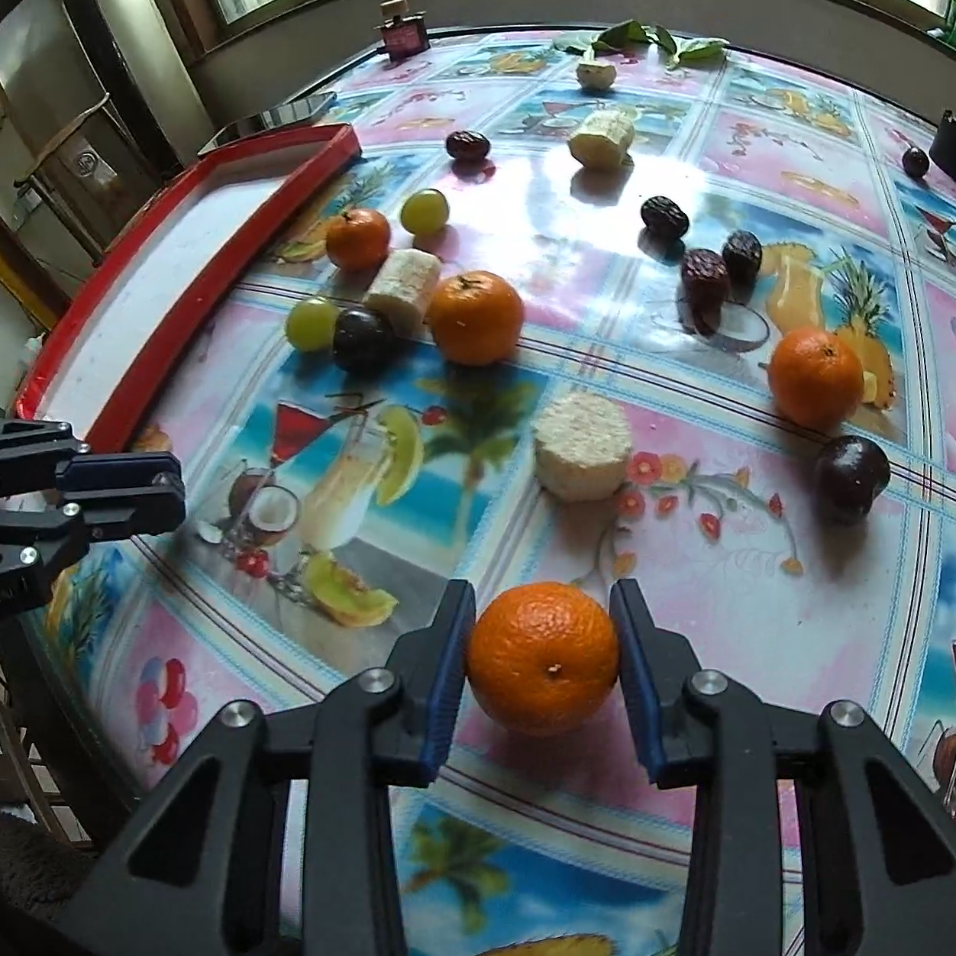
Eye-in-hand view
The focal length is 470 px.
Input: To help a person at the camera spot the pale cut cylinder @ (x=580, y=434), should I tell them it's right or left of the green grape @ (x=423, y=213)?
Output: Right.
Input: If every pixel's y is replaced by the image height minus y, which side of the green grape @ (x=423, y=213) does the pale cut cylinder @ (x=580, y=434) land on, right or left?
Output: Right.
